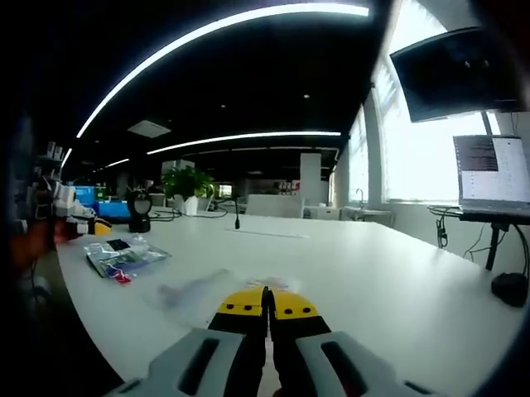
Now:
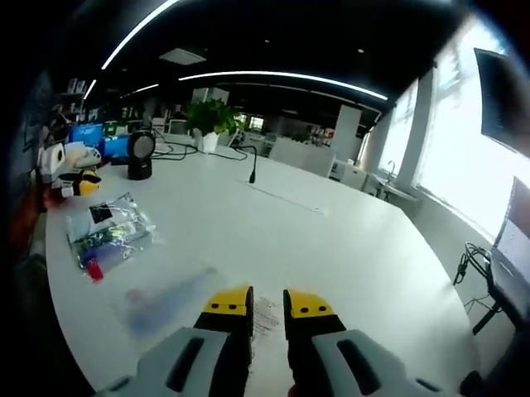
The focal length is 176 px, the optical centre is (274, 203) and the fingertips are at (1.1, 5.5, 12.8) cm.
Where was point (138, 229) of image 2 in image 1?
[156, 255]
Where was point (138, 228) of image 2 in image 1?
[156, 255]
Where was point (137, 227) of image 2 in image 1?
[154, 254]
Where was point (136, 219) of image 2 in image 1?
[152, 250]
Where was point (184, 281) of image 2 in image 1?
[205, 279]
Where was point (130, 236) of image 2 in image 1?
[150, 258]
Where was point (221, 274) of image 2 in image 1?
[235, 274]
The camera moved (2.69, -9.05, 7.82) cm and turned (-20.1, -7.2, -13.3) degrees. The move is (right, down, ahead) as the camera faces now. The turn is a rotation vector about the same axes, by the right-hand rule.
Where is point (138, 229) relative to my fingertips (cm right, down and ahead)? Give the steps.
In image 1: (156, 255)
Lens distortion: large, but it mostly cancels out here
With the camera's turn undone = (156, 255) rotated by (20.1, 7.2, 13.3) degrees = (186, 167)
Parallax in y = 167 − 229 = -62 px
Pixels from centre = 167 − 203 = -36 px
Depth = (focal length × move down − pixels from centre × move ahead) ÷ parallax = (176 × (-9.05) − (-36) × 7.82) ÷ (-62) = (-1592.8 − (-281.52)) ÷ (-62) = -1311.28 ÷ (-62) = 21.1 cm
Right of the camera ≈ -21.3 cm
Down from the camera ≈ 4.0 cm
Offset = (right, down, depth) − fingertips = (-21.3, 4.0, 21.1) − (1.1, 5.5, 12.8) = (-22.4, -1.5, 8.3) cm
Between the fingers? no
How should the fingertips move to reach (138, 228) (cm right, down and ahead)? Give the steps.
In image 1: (156, 255)
Lens distortion: large, but it mostly cancels out here
With the camera's turn undone = (156, 255) rotated by (20.1, 7.2, 13.3) degrees = (186, 167)
Parallax in y = 167 − 228 = -61 px
Pixels from centre = 167 − 203 = -36 px
Depth = (focal length × move down − pixels from centre × move ahead) ÷ parallax = (176 × (-9.05) − (-36) × 7.82) ÷ (-61) = (-1592.8 − (-281.52)) ÷ (-61) = -1311.28 ÷ (-61) = 21.5 cm
Right of the camera ≈ -21.7 cm
Down from the camera ≈ 4.0 cm
Offset = (right, down, depth) − fingertips = (-21.7, 4.0, 21.5) − (1.1, 5.5, 12.8) = (-22.8, -1.5, 8.7) cm
Between the fingers? no
